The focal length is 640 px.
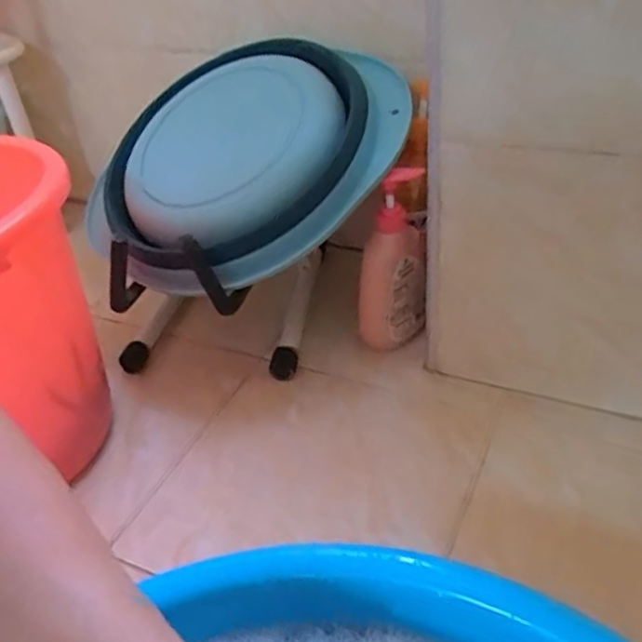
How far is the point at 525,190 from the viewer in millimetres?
589

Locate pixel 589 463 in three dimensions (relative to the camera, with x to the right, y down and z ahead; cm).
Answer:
(26.5, 14.1, 63.3)

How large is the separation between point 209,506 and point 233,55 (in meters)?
0.54

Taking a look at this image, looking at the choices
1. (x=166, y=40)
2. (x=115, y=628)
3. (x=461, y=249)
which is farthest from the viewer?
(x=166, y=40)

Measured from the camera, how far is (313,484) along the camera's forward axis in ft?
2.13

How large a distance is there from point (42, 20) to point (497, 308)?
83.9cm

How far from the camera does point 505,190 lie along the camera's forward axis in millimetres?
595

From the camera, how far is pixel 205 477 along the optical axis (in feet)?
2.22

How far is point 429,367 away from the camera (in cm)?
77.0

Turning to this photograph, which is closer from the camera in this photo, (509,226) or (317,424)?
(509,226)

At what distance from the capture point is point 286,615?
0.39 meters

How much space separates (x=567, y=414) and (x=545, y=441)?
5.2 centimetres

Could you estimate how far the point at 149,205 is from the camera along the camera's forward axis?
2.409 feet

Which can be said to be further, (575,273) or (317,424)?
(317,424)

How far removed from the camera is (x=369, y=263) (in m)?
0.73

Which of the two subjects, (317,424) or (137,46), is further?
(137,46)

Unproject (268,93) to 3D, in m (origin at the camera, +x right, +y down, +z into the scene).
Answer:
(-0.063, -0.273, 0.770)

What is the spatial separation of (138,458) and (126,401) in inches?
3.48

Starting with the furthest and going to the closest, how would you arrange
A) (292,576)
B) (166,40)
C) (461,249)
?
(166,40) → (461,249) → (292,576)

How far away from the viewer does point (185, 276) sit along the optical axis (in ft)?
2.24

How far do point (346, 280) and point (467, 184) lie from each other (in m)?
0.42

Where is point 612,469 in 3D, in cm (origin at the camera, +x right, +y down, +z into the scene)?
(28.6, 14.5, 62.8)

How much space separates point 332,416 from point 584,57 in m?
0.44
